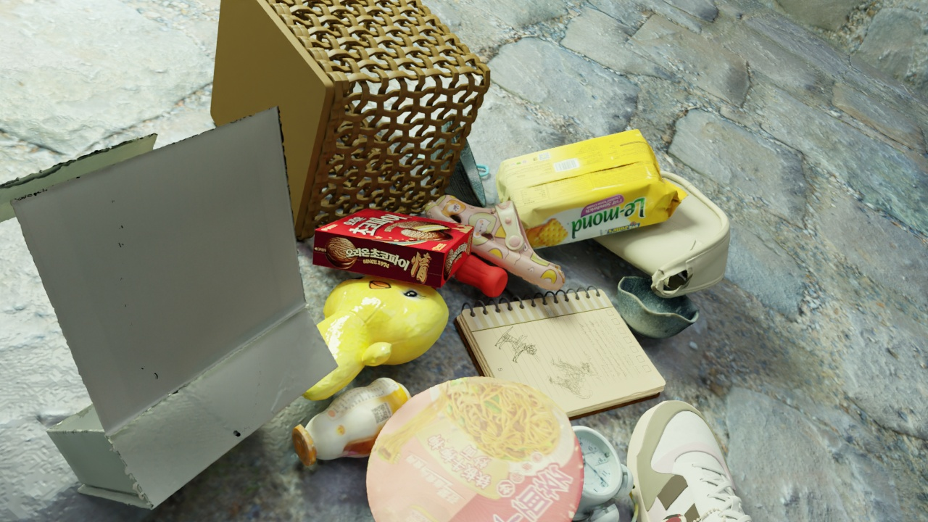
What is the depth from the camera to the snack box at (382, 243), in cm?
72.1
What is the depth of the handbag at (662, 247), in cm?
93.4
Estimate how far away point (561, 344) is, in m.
0.776
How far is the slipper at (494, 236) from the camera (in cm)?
83.3
